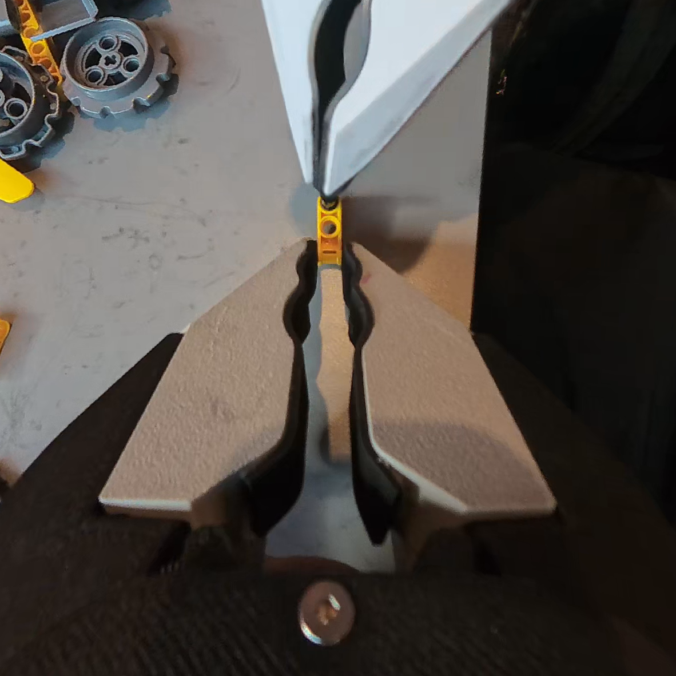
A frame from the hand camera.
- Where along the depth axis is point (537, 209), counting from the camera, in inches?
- Approx. 9.9 in.
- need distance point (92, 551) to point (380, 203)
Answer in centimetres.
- Approx. 12.7 cm.
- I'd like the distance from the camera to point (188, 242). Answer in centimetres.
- Approx. 15.6 cm.
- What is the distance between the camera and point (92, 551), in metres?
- Approx. 0.062 m.
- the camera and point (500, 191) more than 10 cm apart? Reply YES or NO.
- YES.
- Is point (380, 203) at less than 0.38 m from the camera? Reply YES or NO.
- YES.
